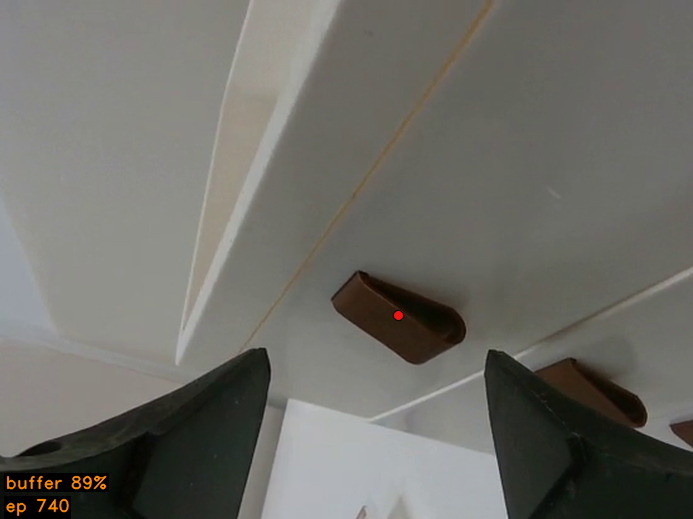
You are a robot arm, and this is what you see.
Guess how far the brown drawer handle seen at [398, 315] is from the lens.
140 mm
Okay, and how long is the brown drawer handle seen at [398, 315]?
35 mm
